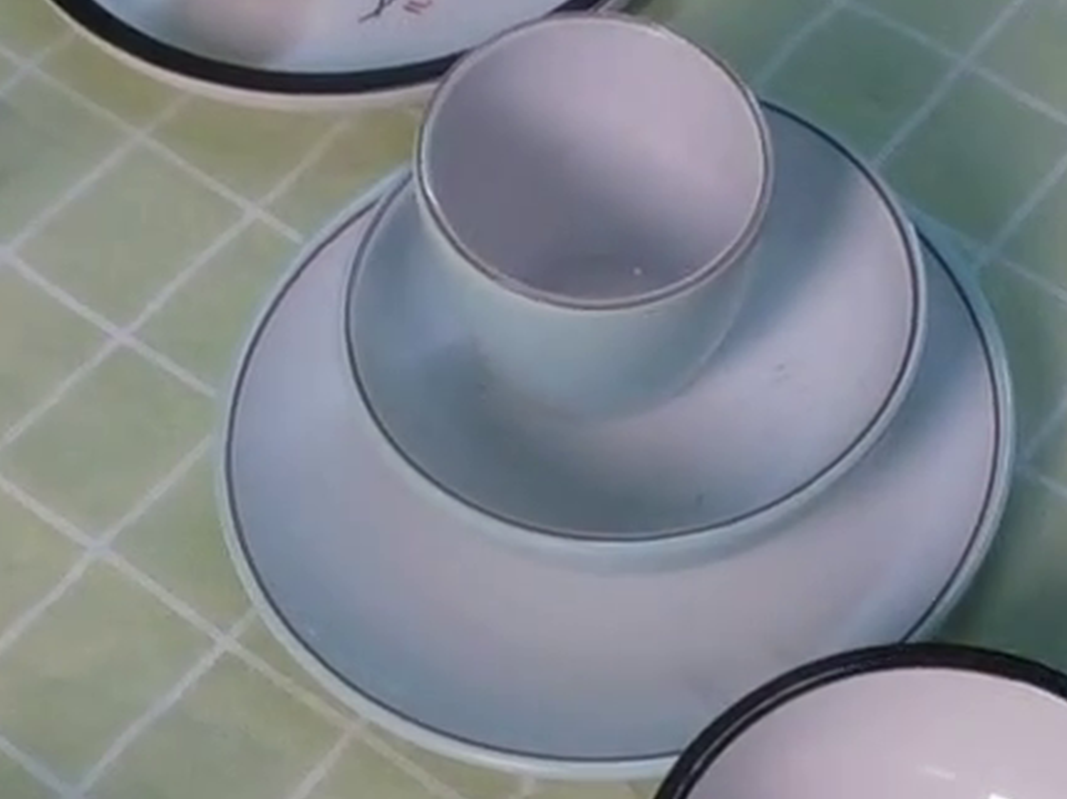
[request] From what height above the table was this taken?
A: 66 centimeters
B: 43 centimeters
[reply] B
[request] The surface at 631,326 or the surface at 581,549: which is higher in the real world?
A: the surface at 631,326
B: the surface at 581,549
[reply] A
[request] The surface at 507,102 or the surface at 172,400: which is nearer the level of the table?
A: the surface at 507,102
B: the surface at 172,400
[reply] B
